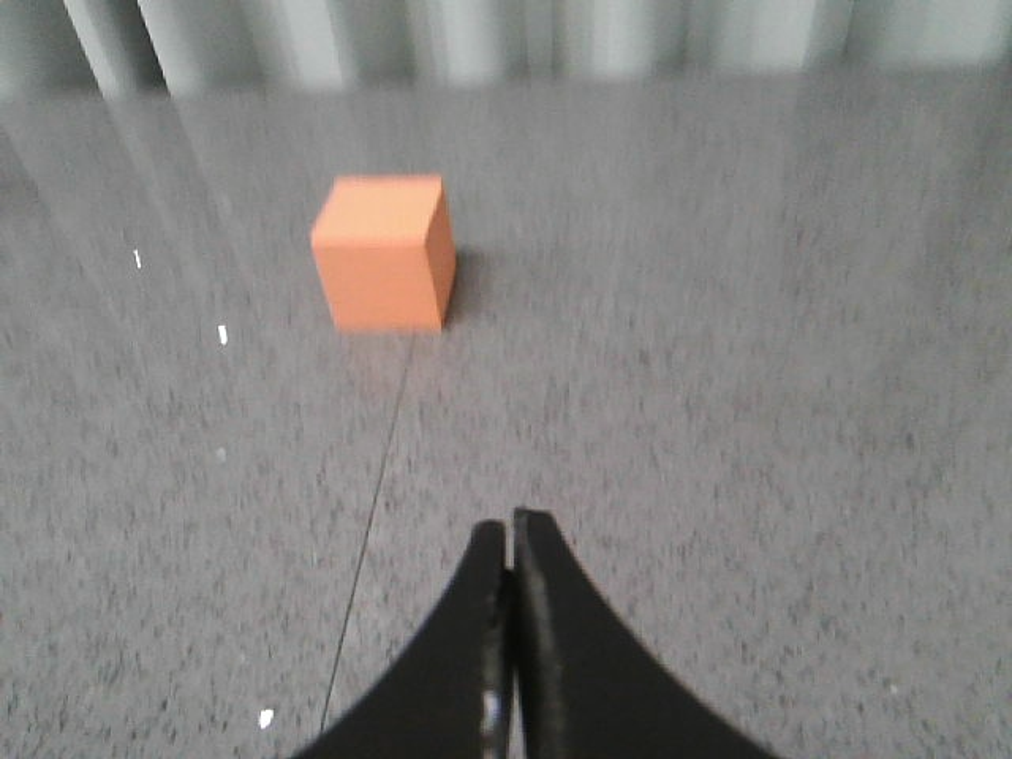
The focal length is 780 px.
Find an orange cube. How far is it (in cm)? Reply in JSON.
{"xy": [385, 253], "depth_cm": 39.7}
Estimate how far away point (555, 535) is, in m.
0.106
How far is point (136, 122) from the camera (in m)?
0.645
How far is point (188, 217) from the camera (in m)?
0.531
